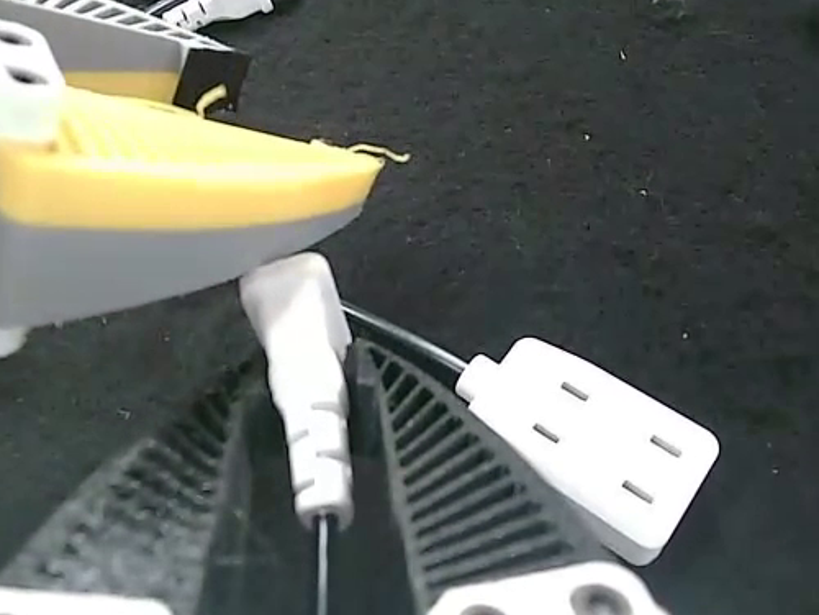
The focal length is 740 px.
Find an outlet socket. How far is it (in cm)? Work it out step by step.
Location: (593, 441)
Edge pixels: (464, 370), (687, 508)
Apparent size = √((687 - 464)² + (508 - 370)²) = 262 px
Actual size ≈ 5.6 cm
Distance = focal length × actual size / apparent size = 740 × 5.6 / 262 = 15.8 cm
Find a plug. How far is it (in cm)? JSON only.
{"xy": [295, 318], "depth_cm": 12.0}
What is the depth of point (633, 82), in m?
0.245
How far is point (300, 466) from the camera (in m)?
0.109
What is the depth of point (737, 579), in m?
0.160
